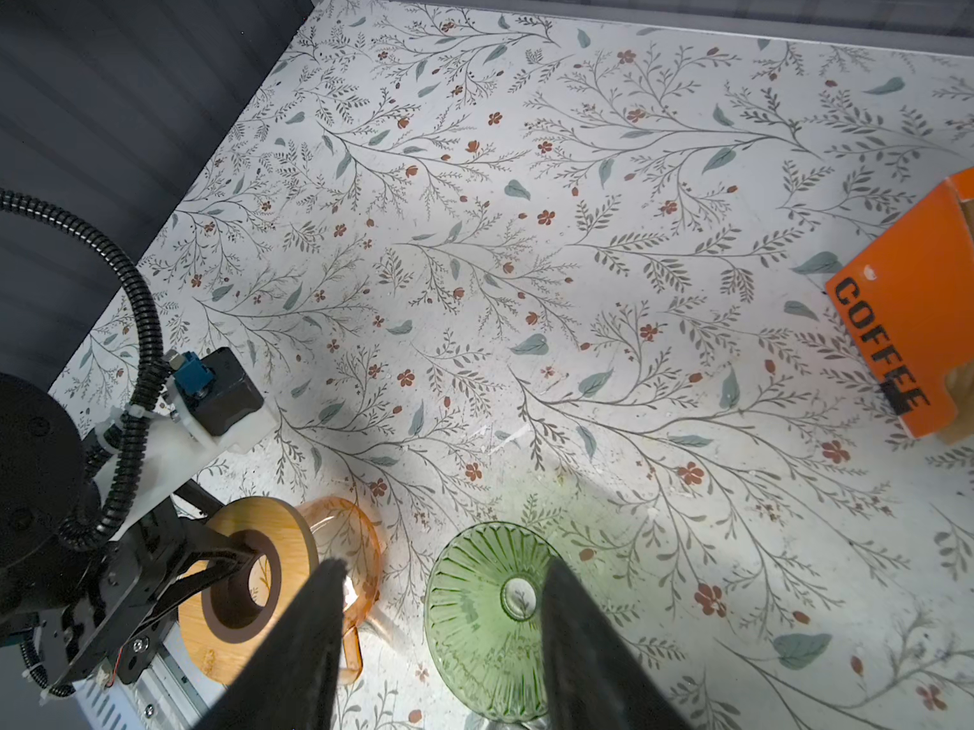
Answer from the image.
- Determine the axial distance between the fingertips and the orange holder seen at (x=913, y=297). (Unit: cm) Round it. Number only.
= 17
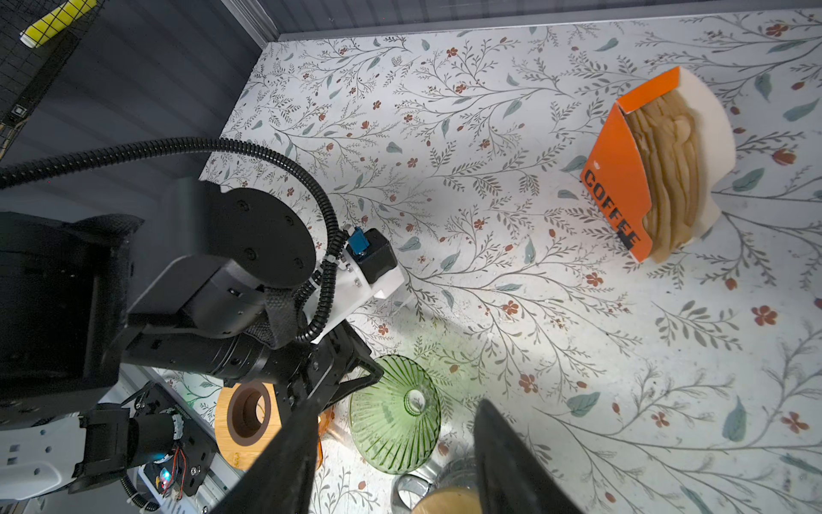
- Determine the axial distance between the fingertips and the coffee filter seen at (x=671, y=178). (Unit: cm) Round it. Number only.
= 18
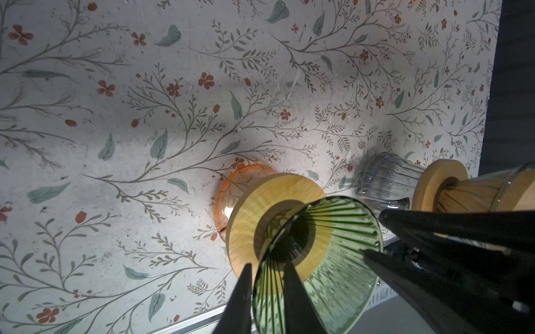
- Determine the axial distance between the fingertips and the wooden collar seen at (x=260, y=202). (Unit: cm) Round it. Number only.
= 6
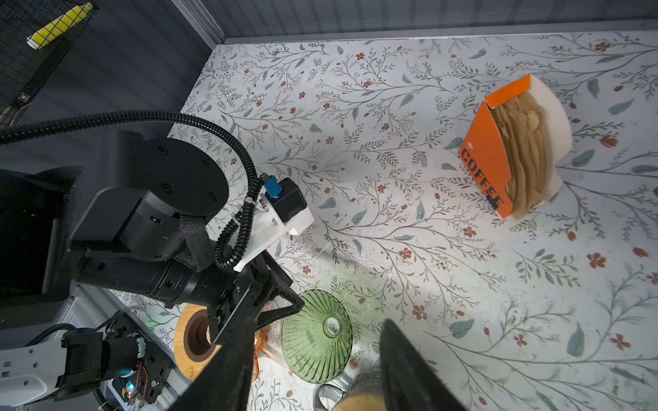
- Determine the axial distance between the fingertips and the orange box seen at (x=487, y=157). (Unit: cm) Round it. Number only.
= 22
